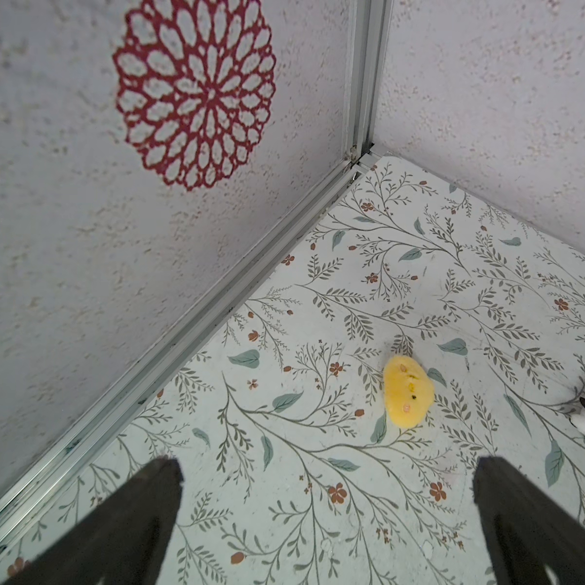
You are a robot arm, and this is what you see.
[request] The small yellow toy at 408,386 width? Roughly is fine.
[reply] 47 millimeters.
